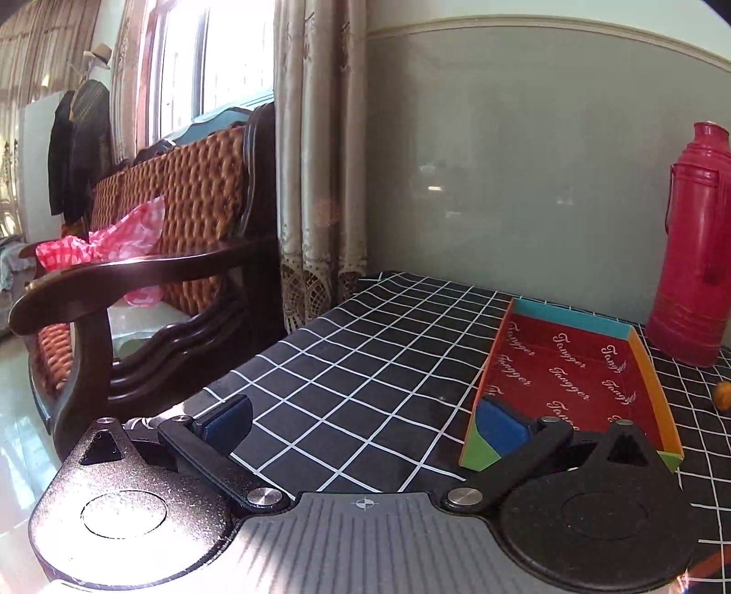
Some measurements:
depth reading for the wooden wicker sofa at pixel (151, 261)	47cm
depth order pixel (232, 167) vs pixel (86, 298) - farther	pixel (232, 167)
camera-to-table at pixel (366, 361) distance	37cm
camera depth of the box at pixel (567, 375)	33cm
